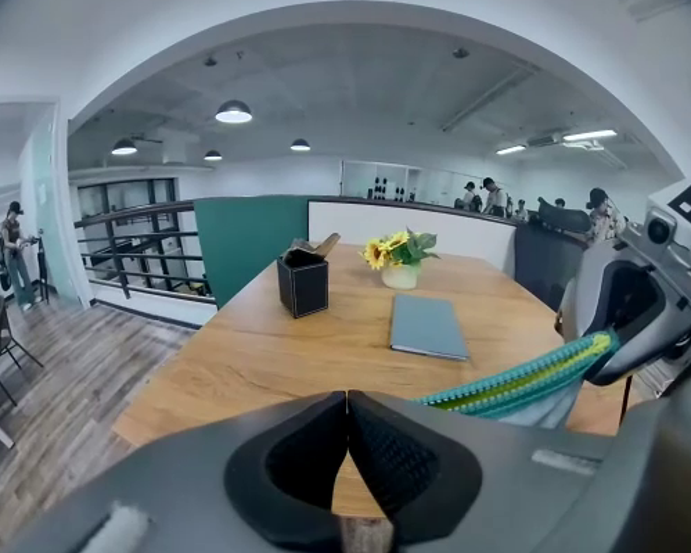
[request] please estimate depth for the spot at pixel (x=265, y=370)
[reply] 30.8 centimetres
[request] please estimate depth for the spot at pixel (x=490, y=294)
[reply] 60.7 centimetres
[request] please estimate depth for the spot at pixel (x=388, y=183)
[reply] 529.7 centimetres
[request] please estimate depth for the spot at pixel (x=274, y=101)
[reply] 360.2 centimetres
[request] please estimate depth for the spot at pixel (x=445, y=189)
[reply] 501.7 centimetres
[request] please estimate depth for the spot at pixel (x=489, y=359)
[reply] 33.9 centimetres
